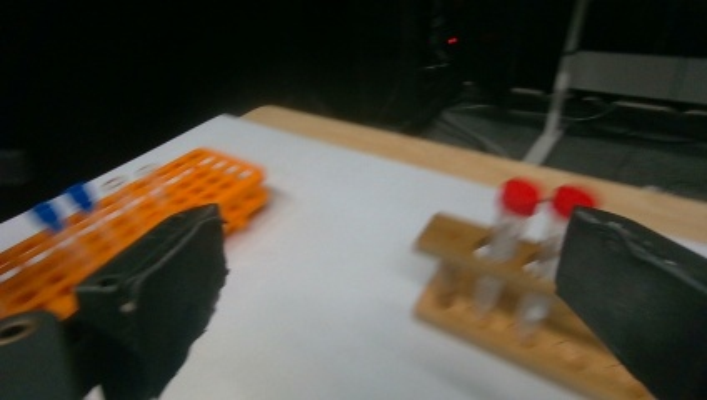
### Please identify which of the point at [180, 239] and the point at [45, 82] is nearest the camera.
point at [180, 239]

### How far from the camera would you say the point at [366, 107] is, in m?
1.659

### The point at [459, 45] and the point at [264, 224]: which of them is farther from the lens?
point at [459, 45]

